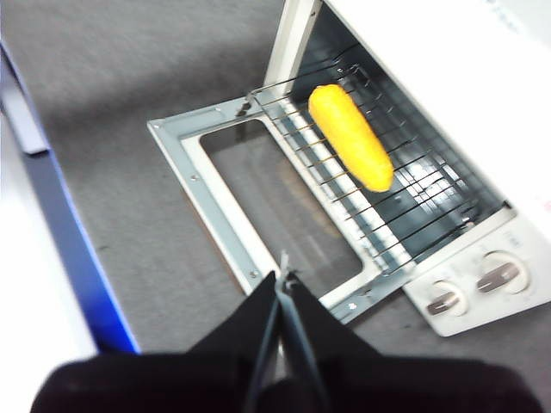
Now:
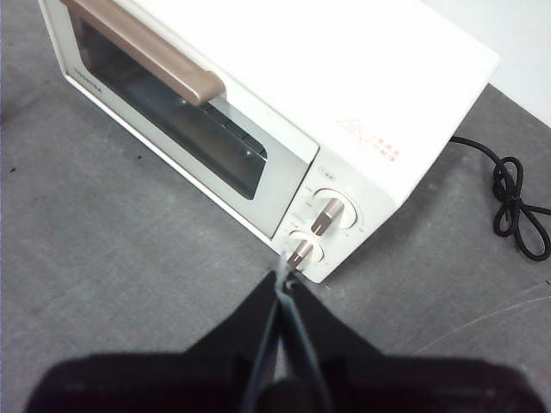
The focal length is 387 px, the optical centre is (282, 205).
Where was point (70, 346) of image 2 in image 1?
[223, 317]
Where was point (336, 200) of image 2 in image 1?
[512, 265]
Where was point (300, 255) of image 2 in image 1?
[443, 306]
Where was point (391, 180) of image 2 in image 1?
out of view
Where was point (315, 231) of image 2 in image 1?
[479, 287]
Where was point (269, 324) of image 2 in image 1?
on the gripper
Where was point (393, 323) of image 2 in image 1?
hidden
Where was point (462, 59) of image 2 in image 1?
out of view
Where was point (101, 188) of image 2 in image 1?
[270, 193]
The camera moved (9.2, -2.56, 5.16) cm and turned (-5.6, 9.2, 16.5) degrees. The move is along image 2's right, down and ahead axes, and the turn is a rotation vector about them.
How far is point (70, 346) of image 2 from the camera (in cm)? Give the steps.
Same point in image 1: (223, 317)
Lens distortion: small
Without the rotation = (223, 317) rotated by (5.6, -9.2, -16.5) degrees = (190, 301)
Parallax in x = 190 - 70 = 120 px
Pixels from centre = 190 - 282 = -92 px
Depth = (focal length · move right - pixels from centre · move ahead) / parallax = (387 · 9.2 - (-92) · 5.16) / 120 = (3560.4 - (-474.72)) / 120 = 4035.12 / 120 = 33.6 cm
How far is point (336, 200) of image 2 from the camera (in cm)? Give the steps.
Same point in image 1: (512, 265)
Lens distortion: small
Without the rotation = (512, 265) rotated by (5.6, -9.2, -16.5) degrees = (436, 170)
Parallax in x = 436 - 336 = 100 px
Pixels from centre = 436 - 282 = 154 px
Depth = (focal length · move right - pixels from centre · move ahead) / parallax = (387 · 9.2 - 154 · 5.16) / 100 = (3560.4 - 794.64) / 100 = 2765.76 / 100 = 27.7 cm
